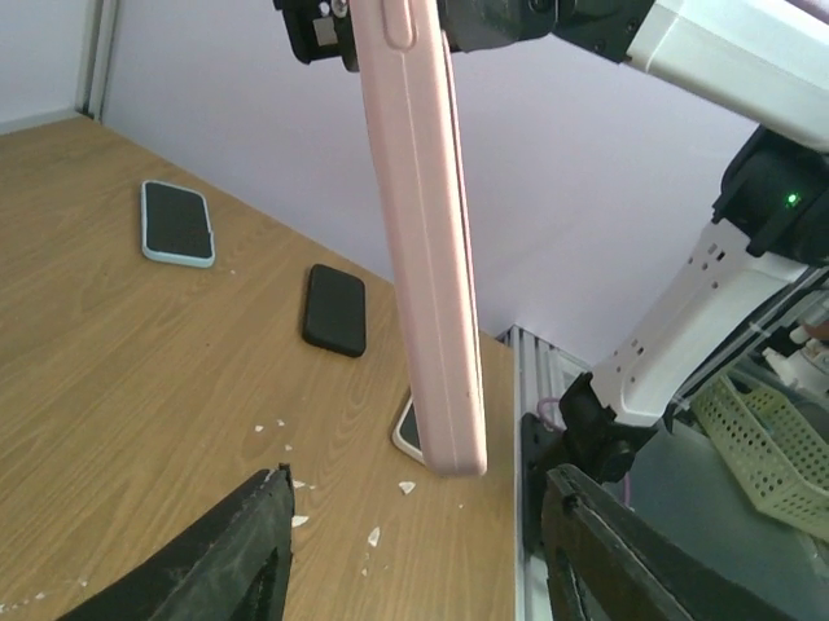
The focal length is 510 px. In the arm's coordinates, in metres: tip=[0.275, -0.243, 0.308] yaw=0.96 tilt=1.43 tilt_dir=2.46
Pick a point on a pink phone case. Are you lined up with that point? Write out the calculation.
Pink phone case: at (398, 38)
Where the gripper would land if lowered straight down: (416, 497)
Gap right in the picture ≈ -0.036 m
Gap up in the picture ≈ 0.021 m
Picture right, in the arm's axes = (cos(yaw), sin(yaw)) = (cos(0.96), sin(0.96)) = (0.574, 0.819)
Picture up, in the arm's axes = (-sin(yaw), cos(yaw)) = (-0.819, 0.574)
Move = gap right × picture right + gap up × picture up = -0.036 × (0.574, 0.819) + 0.021 × (-0.819, 0.574) = (-0.038, -0.017) m
Goal = tip + move = (0.275, -0.243) + (-0.038, -0.017) = (0.237, -0.260) m
Distance to move = √((-0.038)² + (-0.017)²) = 0.042 m
Lined up (within 0.02 m)? 0.042 ≥ 0.02, so no
